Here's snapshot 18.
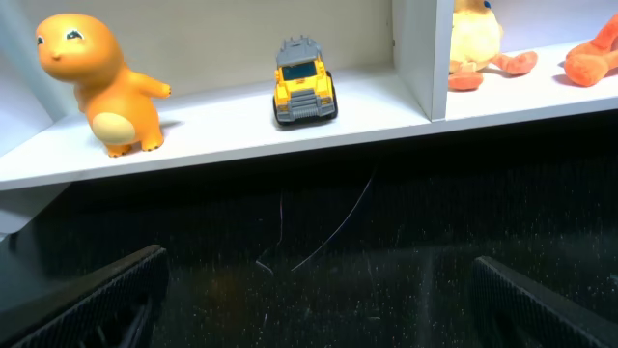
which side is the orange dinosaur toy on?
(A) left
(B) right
(A) left
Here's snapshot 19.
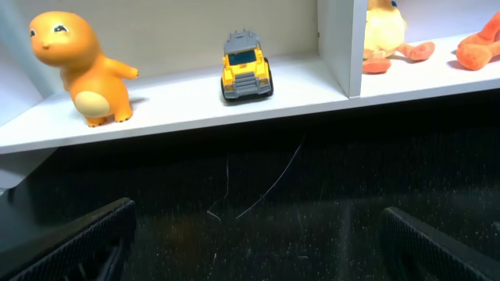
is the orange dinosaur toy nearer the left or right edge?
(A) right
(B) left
(B) left
